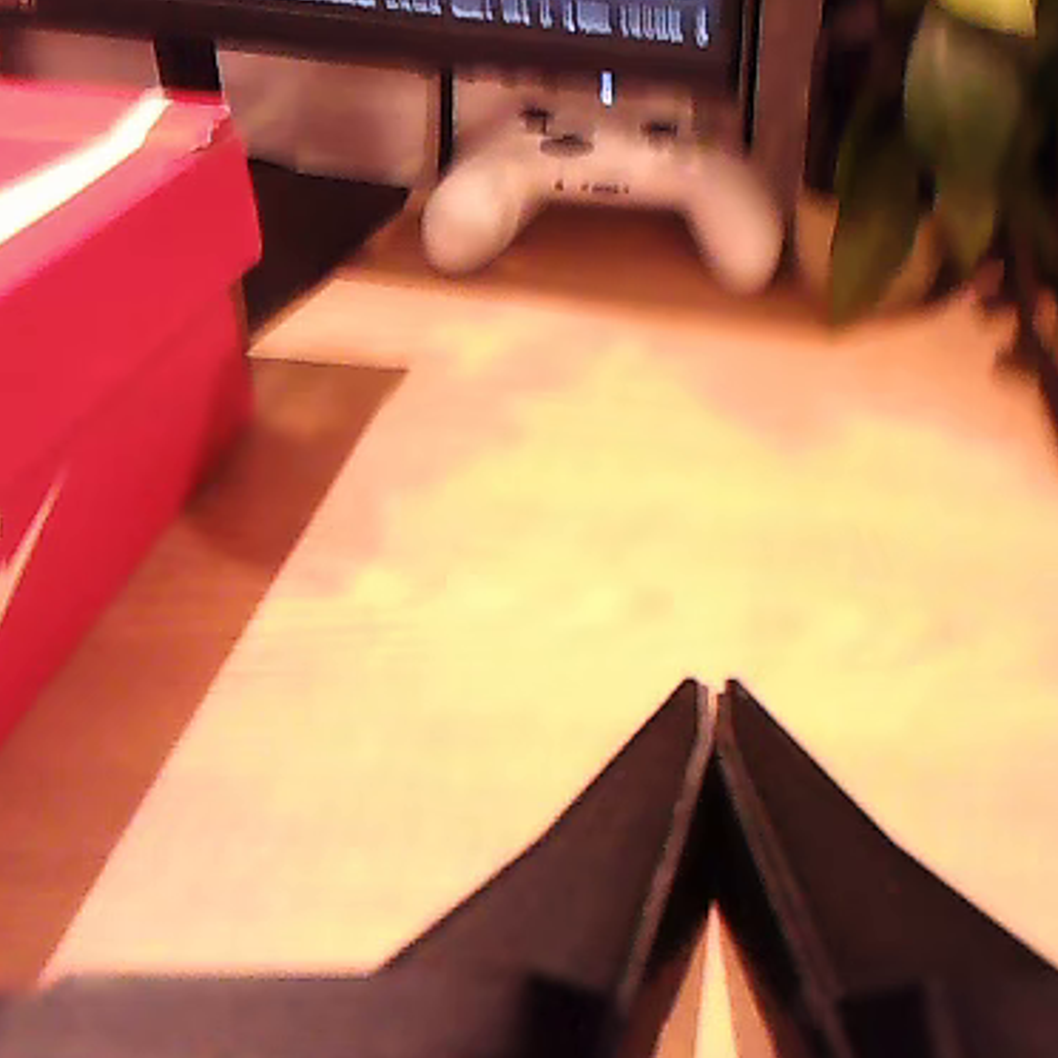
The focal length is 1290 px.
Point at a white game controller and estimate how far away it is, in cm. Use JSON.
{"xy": [524, 169], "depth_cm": 57.1}
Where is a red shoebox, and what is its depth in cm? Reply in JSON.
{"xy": [7, 382], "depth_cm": 30.0}
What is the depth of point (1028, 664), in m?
0.361
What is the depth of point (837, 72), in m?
0.524
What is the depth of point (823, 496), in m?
0.430
